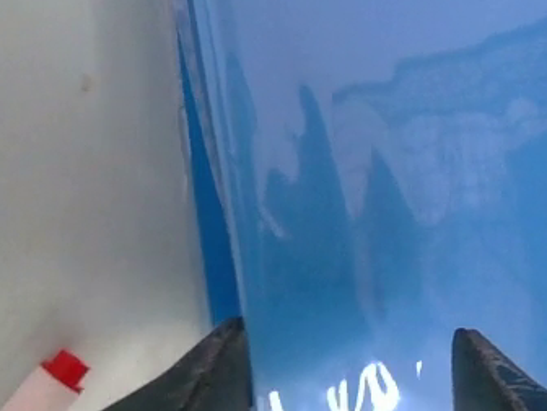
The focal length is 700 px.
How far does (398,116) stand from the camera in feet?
0.52

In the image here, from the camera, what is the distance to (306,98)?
148 millimetres

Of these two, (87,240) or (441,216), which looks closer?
(87,240)

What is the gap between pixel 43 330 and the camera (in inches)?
5.56

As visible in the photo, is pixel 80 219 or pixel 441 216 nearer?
pixel 80 219

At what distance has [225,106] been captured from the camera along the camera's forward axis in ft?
0.46

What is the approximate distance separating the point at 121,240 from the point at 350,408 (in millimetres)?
63

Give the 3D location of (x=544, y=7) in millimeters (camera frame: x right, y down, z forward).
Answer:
(69, -50, 174)

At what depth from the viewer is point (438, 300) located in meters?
0.17

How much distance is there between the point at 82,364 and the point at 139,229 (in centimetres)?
2.9

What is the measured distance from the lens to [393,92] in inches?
6.16

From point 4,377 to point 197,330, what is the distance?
0.129ft

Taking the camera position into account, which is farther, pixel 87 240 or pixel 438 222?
pixel 438 222

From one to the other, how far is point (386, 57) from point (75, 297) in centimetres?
8.3

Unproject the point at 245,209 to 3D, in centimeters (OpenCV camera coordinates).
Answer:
(-0.5, 0.1, 14.4)

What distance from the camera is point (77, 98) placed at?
0.457 feet

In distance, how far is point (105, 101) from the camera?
14.1 cm

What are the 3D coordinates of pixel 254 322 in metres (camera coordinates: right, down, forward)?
(-0.003, 0.024, 0.145)

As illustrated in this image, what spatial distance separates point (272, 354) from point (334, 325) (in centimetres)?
1.6

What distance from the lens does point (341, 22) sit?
15.0 cm

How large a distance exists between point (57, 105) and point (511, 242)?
0.11 m
